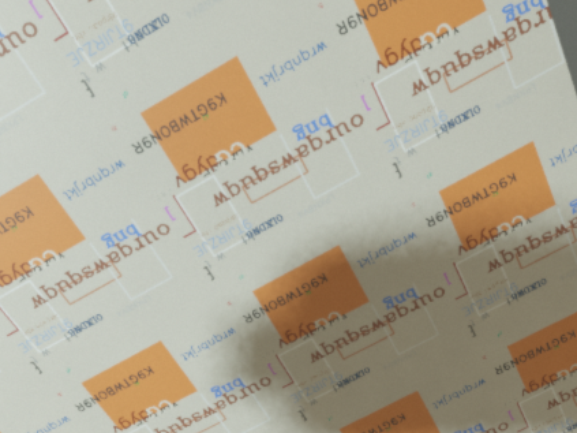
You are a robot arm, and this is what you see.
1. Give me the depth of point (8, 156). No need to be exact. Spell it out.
five inches
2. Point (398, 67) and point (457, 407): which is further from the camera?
point (457, 407)
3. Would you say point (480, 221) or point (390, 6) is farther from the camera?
point (480, 221)
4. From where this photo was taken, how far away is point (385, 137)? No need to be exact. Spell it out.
six inches
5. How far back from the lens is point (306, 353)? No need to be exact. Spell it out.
six inches
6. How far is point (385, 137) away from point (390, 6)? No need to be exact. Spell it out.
one inch
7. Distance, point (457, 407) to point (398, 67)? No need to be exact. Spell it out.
four inches
